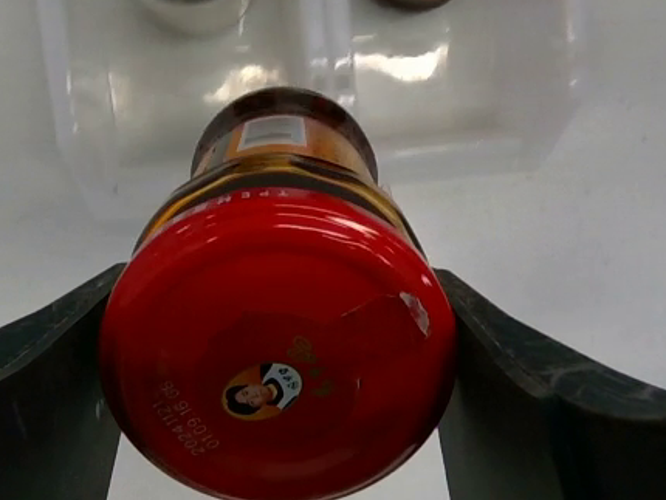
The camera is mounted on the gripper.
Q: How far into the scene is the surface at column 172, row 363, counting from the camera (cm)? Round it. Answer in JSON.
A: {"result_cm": 10}
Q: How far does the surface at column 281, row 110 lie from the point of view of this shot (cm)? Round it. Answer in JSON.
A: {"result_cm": 17}
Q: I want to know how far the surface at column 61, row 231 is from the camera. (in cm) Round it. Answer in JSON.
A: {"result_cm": 34}
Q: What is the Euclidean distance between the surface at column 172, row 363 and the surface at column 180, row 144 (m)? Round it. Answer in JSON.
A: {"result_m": 0.25}
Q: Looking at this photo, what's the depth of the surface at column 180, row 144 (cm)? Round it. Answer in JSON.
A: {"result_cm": 34}
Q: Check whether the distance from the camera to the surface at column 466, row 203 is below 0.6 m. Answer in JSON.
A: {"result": true}
